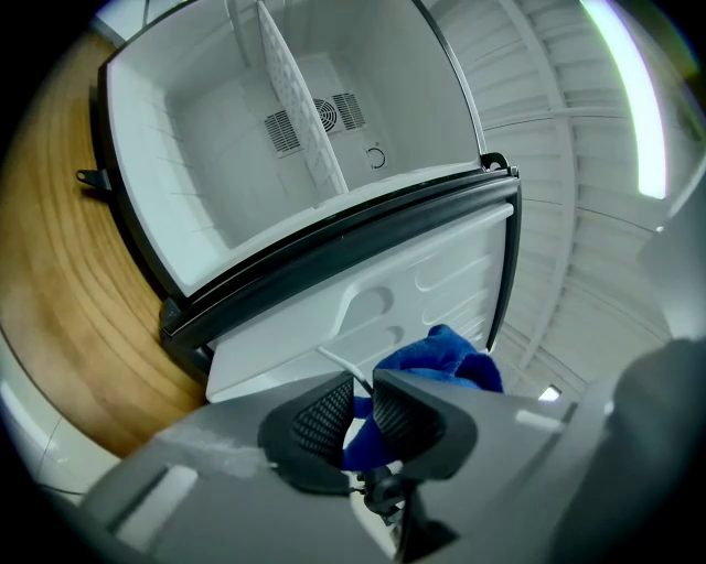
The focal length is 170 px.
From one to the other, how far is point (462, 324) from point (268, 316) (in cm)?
28.2

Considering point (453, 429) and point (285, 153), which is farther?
point (285, 153)

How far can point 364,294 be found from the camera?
15.8 cm

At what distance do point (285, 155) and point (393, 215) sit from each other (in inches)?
11.82

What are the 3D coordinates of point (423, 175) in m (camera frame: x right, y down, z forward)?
(0.077, -0.131, 0.168)

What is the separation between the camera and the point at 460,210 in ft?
0.454

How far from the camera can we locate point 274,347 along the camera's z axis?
0.350ft

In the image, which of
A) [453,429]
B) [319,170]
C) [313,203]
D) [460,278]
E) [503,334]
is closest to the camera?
[453,429]

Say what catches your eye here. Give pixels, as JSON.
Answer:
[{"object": "cloth", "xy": [446, 359]}]

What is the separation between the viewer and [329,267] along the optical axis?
131mm

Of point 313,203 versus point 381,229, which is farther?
point 313,203

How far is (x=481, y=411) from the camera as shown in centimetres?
4.5

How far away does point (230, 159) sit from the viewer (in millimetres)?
233

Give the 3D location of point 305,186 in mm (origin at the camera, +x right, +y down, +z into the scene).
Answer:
(-109, -207, 306)

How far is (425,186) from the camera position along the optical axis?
147mm

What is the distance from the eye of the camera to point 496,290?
9.40 inches

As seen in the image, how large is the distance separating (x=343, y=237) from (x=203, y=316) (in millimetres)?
142

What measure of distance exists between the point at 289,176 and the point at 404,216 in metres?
0.288
